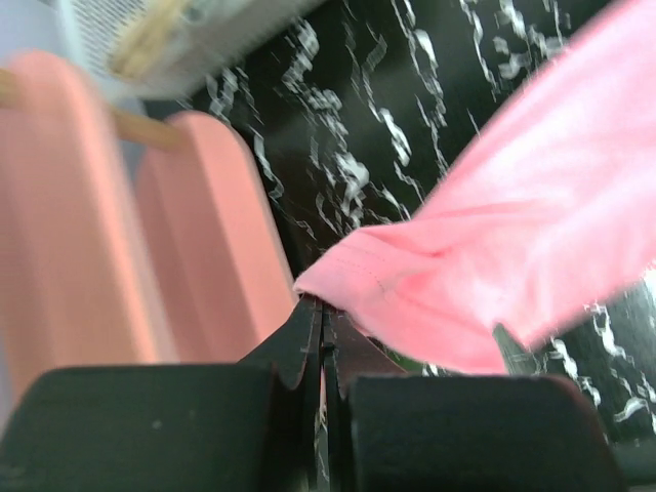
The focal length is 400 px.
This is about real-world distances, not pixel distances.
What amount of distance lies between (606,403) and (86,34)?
60.6 centimetres

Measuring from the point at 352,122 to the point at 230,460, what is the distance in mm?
388

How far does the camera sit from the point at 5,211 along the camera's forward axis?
31.3 centimetres

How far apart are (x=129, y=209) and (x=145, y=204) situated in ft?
0.768

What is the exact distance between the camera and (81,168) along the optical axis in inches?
10.53

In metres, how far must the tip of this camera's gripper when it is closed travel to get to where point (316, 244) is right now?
0.263

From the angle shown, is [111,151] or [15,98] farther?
[15,98]

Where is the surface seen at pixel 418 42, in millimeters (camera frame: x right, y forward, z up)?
(81, 359, 188)

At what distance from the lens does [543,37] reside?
31.4 cm

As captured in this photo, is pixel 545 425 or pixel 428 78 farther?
pixel 428 78

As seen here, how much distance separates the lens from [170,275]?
46.6cm

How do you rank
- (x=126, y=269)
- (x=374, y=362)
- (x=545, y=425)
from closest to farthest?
(x=545, y=425), (x=374, y=362), (x=126, y=269)

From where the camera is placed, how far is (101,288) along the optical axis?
0.853 feet

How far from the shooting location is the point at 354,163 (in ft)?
1.280

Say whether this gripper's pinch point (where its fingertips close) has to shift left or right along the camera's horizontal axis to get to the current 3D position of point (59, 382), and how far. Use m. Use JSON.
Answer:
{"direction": "left", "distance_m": 0.021}

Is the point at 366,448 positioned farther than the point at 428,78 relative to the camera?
No

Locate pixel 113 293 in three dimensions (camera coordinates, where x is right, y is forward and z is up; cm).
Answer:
(-13.9, 25.5, -2.8)

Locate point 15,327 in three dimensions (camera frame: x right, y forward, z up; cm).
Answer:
(-24.8, 31.2, -6.1)

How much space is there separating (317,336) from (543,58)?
32.7 centimetres

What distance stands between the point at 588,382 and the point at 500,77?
0.254 metres

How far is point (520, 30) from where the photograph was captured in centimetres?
32.1

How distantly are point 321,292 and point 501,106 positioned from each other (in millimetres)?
275

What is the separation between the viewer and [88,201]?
0.265 metres

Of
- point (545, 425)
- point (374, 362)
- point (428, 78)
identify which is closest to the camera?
point (545, 425)

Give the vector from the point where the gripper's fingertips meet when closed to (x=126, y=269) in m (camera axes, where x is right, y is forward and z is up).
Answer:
(-0.128, 0.105, 0.007)

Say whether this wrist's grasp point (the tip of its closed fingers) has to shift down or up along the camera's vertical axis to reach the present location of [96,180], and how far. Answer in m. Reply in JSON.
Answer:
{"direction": "up", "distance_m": 0.065}

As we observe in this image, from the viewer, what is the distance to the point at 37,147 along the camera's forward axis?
0.291m
